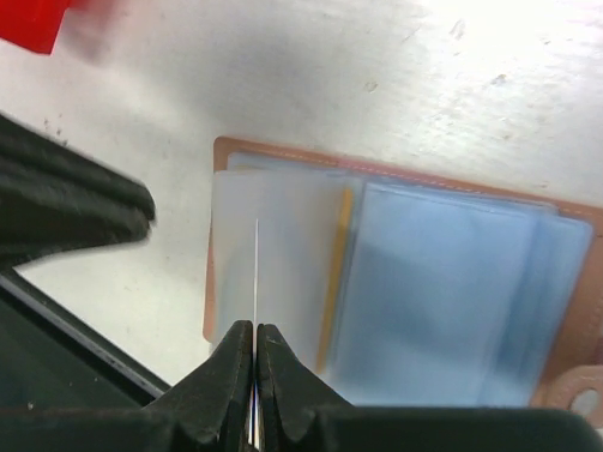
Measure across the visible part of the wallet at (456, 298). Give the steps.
Physical span ≈ 14.9 cm
Endpoints: (208, 255), (602, 324)
Span in pixels = √((602 - 208)² + (324 - 255)²) = 400 px
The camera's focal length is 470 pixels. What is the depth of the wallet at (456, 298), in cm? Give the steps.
Depth = focal length · physical span / span in pixels = 470 · 14.9 / 400 = 17.5 cm
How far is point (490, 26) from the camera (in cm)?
14.6
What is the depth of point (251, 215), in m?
0.19
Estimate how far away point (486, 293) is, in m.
0.16
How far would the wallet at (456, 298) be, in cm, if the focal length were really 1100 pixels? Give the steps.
Depth = focal length · physical span / span in pixels = 1100 · 14.9 / 400 = 41.0 cm
